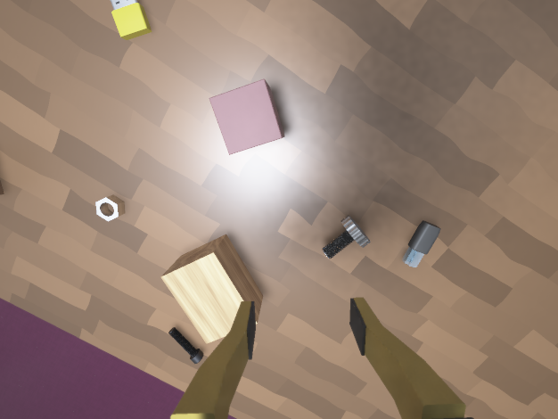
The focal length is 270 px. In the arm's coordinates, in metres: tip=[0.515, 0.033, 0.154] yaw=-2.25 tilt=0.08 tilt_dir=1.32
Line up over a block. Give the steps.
Block: at (212, 287)
Going straight down, the gripper lands at: (301, 242)
Error right in the image ≈ -0.073 m
Error up in the image ≈ -0.021 m
Image right, in the arm's axes = (cos(yaw), sin(yaw)) = (cos(-2.25), sin(-2.25)) = (-0.628, -0.778)
Image up, in the arm's axes = (-sin(yaw), cos(yaw)) = (0.778, -0.628)
Move = error right × image right + error up × image up = -0.073 × (-0.628, -0.778) + (-0.021) × (0.778, -0.628) = (0.030, 0.070) m
Goal = tip + move = (0.515, 0.033) + (0.030, 0.070) = (0.545, 0.103) m
Distance to move = √(0.030² + 0.070²) = 0.076 m
Lined up before the move (within 0.02 m)? 0.076 ≥ 0.02, so no
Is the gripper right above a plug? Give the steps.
Plug: at (421, 243)
Going straight down, the gripper lands at: (301, 242)
Error right in the image ≈ 0.101 m
Error up in the image ≈ 0.003 m
Image right, in the arm's axes = (cos(yaw), sin(yaw)) = (cos(-2.25), sin(-2.25)) = (-0.628, -0.778)
Image up, in the arm's axes = (-sin(yaw), cos(yaw)) = (0.778, -0.628)
Move = error right × image right + error up × image up = 0.101 × (-0.628, -0.778) + 0.003 × (0.778, -0.628) = (-0.061, -0.080) m
Goal = tip + move = (0.515, 0.033) + (-0.061, -0.080) = (0.454, -0.047) m
Distance to move = √((-0.061)² + (-0.080)²) = 0.101 m
Lined up (within 0.02 m)? 0.101 ≥ 0.02, so no
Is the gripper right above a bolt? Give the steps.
Bolt: at (346, 238)
Going straight down, the gripper lands at: (301, 242)
Error right in the image ≈ 0.037 m
Error up in the image ≈ 0.011 m
Image right, in the arm's axes = (cos(yaw), sin(yaw)) = (cos(-2.25), sin(-2.25)) = (-0.628, -0.778)
Image up, in the arm's axes = (-sin(yaw), cos(yaw)) = (0.778, -0.628)
Move = error right × image right + error up × image up = 0.037 × (-0.628, -0.778) + 0.011 × (0.778, -0.628) = (-0.015, -0.036) m
Goal = tip + move = (0.515, 0.033) + (-0.015, -0.036) = (0.500, -0.003) m
Distance to move = √((-0.015)² + (-0.036)²) = 0.039 m
Lined up (within 0.02 m)? 0.039 ≥ 0.02, so no
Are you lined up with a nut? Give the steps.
Nut: at (105, 209)
Going straight down, the gripper lands at: (301, 242)
Error right in the image ≈ -0.176 m
Error up in the image ≈ 0.035 m
Image right, in the arm's axes = (cos(yaw), sin(yaw)) = (cos(-2.25), sin(-2.25)) = (-0.628, -0.778)
Image up, in the arm's axes = (-sin(yaw), cos(yaw)) = (0.778, -0.628)
Move = error right × image right + error up × image up = -0.176 × (-0.628, -0.778) + 0.035 × (0.778, -0.628) = (0.138, 0.115) m
Goal = tip + move = (0.515, 0.033) + (0.138, 0.115) = (0.653, 0.148) m
Distance to move = √(0.138² + 0.115²) = 0.180 m
Lined up (within 0.02 m)? 0.180 ≥ 0.02, so no
